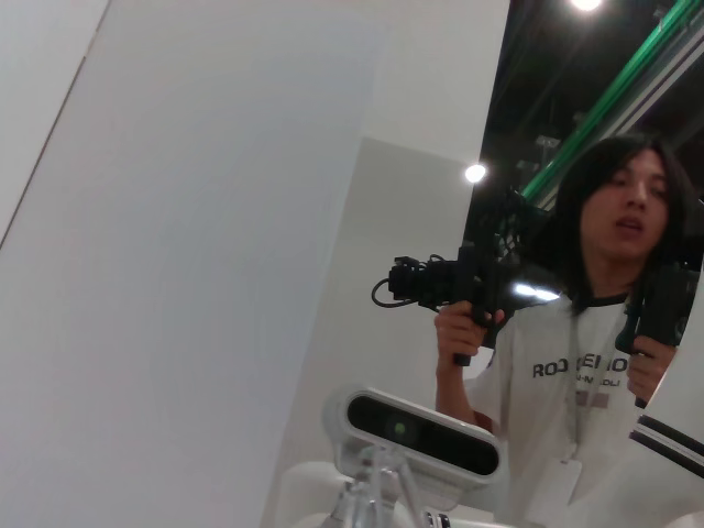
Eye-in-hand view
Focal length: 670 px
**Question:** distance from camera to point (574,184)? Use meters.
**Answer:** 1.06

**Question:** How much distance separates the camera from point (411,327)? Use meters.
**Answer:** 1.84

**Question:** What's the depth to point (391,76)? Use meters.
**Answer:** 2.20

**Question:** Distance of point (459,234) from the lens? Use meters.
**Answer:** 1.95

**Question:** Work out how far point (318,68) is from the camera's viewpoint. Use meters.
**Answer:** 0.97

